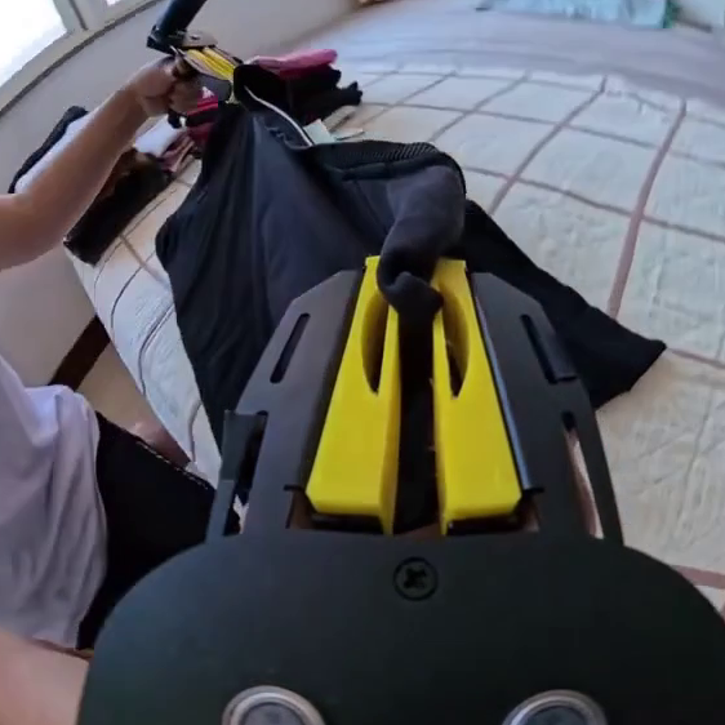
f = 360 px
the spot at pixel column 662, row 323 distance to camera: 27.8 cm
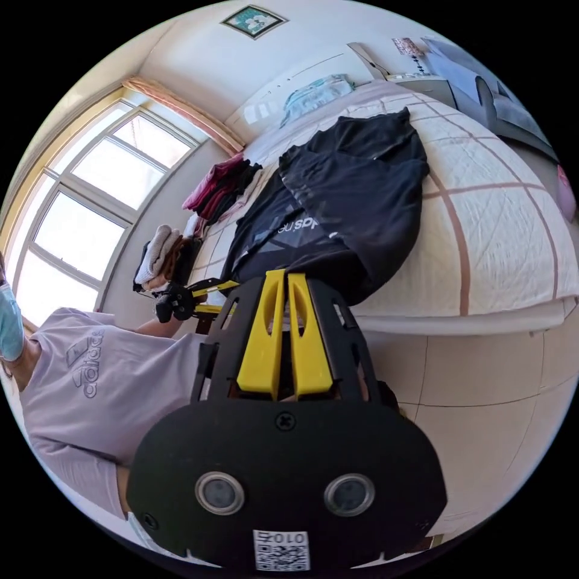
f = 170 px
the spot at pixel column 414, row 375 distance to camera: 56.8 cm
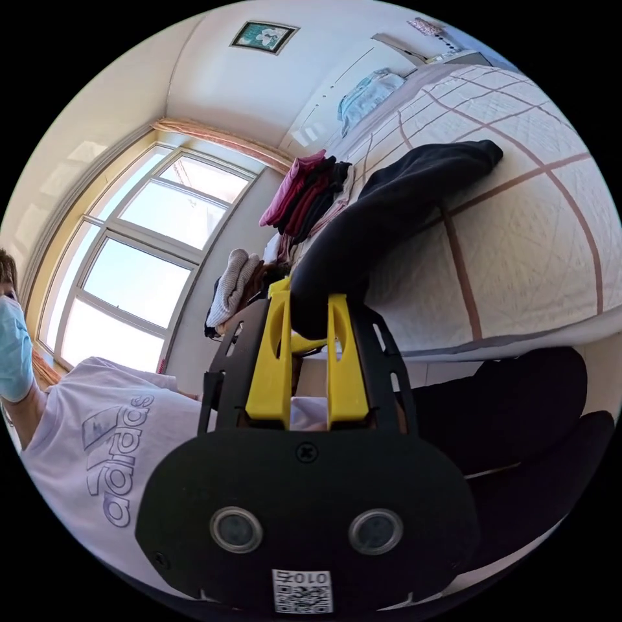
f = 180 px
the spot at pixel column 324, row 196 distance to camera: 53.0 cm
